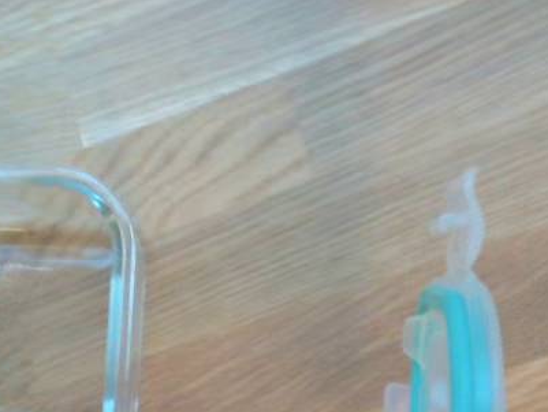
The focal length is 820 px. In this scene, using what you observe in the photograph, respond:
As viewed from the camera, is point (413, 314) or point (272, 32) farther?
point (272, 32)

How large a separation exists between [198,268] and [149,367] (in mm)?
49

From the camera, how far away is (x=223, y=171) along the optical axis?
0.370 meters

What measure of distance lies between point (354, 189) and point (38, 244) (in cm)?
14.9

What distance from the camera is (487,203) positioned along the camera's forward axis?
13.43 inches

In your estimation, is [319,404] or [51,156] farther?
[51,156]

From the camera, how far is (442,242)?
0.343 metres

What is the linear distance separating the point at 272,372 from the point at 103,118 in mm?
143

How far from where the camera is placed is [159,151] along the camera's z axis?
0.378 metres

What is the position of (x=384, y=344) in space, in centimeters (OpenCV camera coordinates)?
(4.6, 5.8, 34.1)

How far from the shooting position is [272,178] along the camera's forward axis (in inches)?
14.33

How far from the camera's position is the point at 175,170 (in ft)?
1.230

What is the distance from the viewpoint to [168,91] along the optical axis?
383mm

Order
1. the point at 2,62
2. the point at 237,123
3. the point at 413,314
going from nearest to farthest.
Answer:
1. the point at 413,314
2. the point at 237,123
3. the point at 2,62

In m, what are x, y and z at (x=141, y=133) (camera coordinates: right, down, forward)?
(-0.061, -0.033, 0.382)

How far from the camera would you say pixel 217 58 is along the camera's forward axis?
0.380m

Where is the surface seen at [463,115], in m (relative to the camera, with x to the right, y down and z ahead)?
(0.081, -0.038, 0.350)

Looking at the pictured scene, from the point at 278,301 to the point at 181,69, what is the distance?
0.386 ft

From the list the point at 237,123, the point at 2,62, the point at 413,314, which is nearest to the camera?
the point at 413,314

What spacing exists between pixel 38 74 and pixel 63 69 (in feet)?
0.042

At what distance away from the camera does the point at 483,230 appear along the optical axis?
1.113 feet

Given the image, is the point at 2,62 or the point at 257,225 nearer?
the point at 257,225

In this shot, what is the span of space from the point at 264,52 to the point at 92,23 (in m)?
0.086
